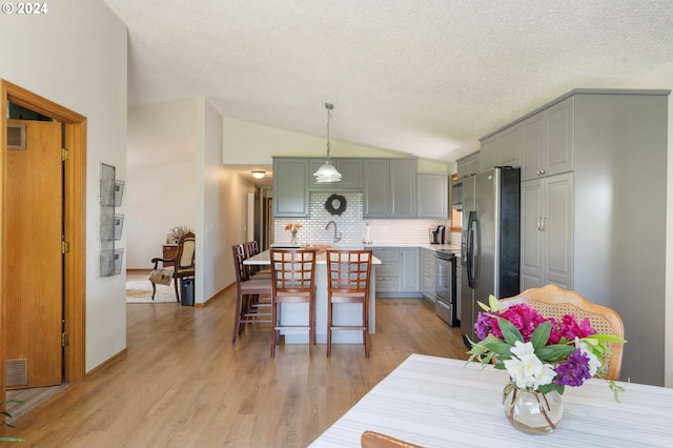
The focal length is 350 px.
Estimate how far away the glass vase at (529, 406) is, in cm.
85.7
